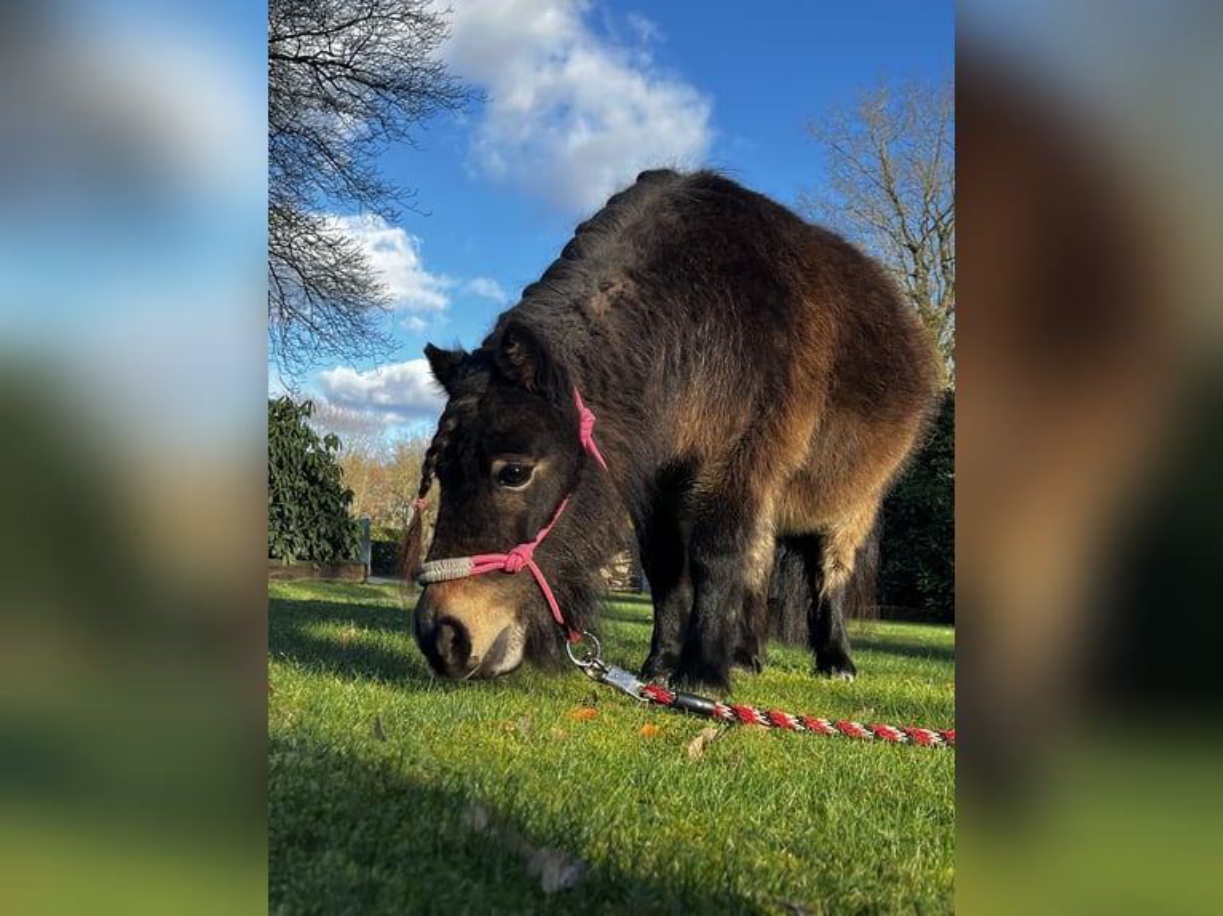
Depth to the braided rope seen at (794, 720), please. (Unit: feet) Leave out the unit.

5.2

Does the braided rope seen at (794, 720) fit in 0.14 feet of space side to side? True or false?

True

